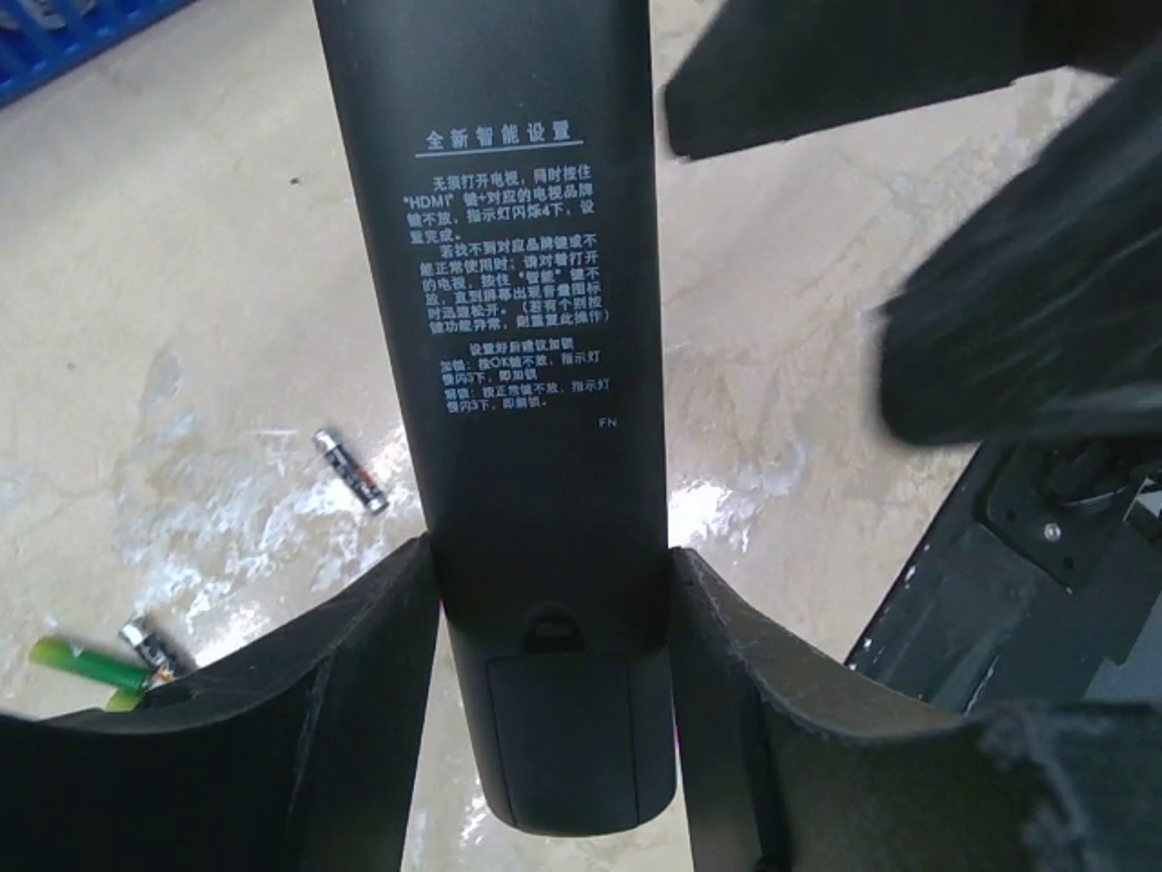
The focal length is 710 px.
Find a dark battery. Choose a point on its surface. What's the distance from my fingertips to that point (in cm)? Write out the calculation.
Where the fingertips would meet: pixel (553, 559), depth ≈ 14.8 cm
Dark battery: pixel (349, 469), depth ≈ 30.6 cm
Forward = object depth − fingertip depth = 30.6 − 14.8 = 15.8 cm
Right of the fingertips ≈ -9.7 cm
Down from the fingertips ≈ -1.2 cm
Straight-line distance = √(forward² + right² + down²) = √(15.8² + (-9.7)² + (-1.2)²) = 18.6 cm
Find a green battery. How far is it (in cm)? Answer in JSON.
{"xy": [82, 665], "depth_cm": 27.8}
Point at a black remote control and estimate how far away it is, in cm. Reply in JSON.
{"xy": [527, 366], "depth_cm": 11.5}
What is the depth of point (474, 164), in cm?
10.1
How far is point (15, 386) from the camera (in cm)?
29.4
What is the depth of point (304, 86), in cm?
33.4
